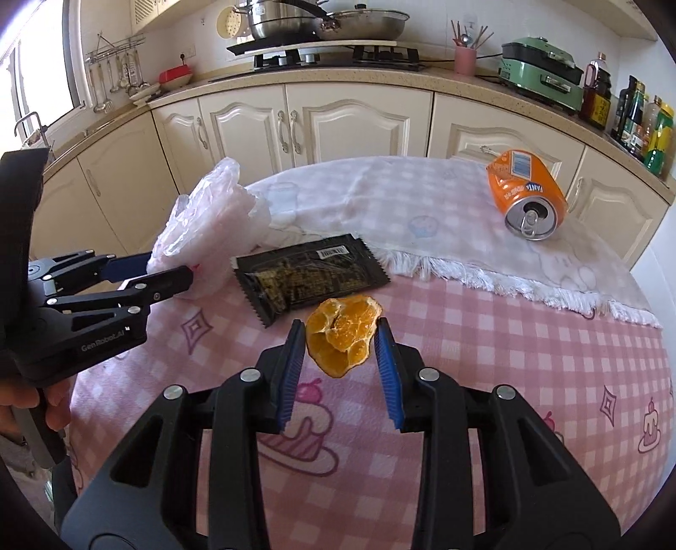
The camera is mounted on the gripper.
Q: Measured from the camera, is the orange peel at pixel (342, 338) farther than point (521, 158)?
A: No
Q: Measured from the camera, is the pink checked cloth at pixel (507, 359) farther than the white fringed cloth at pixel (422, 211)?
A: No
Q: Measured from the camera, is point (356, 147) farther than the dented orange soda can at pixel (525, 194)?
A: Yes
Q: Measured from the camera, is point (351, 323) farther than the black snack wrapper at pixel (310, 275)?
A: No
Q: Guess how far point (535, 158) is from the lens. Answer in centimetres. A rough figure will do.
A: 21 cm
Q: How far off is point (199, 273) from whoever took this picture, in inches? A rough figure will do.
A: 7 in
